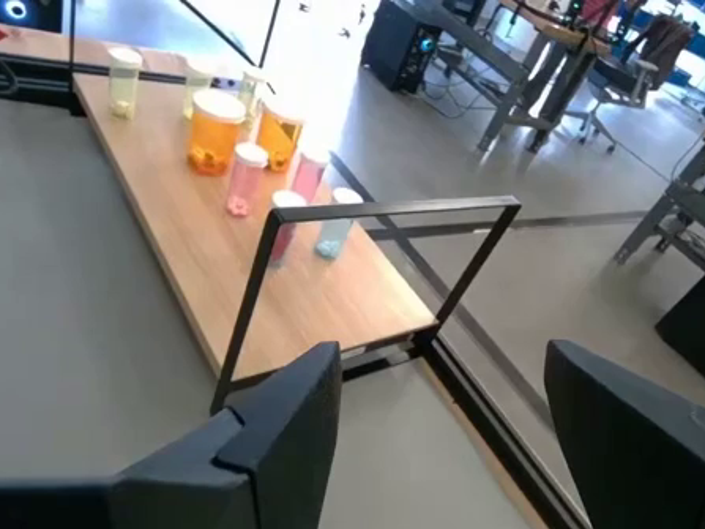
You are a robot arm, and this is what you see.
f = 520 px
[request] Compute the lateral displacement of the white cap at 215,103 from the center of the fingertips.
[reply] 7.1 inches left.
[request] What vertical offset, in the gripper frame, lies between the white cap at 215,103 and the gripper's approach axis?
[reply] 1.7 inches up.
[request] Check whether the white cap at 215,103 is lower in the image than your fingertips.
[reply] No.
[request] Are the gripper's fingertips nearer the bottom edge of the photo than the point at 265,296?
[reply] Yes.
